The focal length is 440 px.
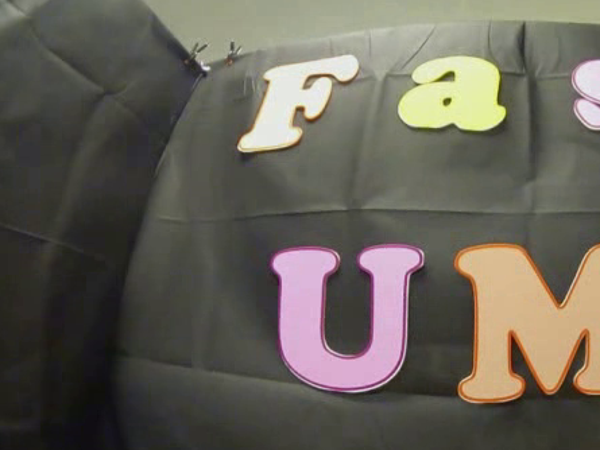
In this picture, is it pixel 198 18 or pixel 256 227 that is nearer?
pixel 256 227

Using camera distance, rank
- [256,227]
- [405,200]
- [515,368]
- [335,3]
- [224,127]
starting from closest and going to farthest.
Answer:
[515,368] → [405,200] → [256,227] → [224,127] → [335,3]

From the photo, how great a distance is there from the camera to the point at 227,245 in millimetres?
918

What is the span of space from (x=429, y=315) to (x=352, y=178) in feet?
1.142

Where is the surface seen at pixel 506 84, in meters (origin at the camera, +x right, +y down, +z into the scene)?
(0.395, -0.352, 0.779)

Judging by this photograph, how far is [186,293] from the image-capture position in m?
0.910

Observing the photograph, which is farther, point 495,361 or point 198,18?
point 198,18

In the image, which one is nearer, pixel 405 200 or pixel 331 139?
pixel 405 200

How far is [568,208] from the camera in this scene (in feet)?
2.016

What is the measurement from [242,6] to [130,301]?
7.246 feet

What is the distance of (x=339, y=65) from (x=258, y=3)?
1733mm

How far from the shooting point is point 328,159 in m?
0.896

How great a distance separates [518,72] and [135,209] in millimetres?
960

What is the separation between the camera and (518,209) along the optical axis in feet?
2.157

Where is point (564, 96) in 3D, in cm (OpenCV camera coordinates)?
(49.5, -32.1, 70.9)

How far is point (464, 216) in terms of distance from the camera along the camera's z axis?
0.699 m

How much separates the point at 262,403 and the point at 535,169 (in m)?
0.697

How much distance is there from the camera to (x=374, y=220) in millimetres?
779

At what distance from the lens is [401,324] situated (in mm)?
671

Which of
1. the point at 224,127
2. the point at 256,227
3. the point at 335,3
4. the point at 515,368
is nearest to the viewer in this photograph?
the point at 515,368

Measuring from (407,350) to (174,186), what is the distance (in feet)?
2.446

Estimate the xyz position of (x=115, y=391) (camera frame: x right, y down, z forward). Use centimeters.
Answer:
(-47.8, 39.6, 88.5)

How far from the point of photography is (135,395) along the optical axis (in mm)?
854
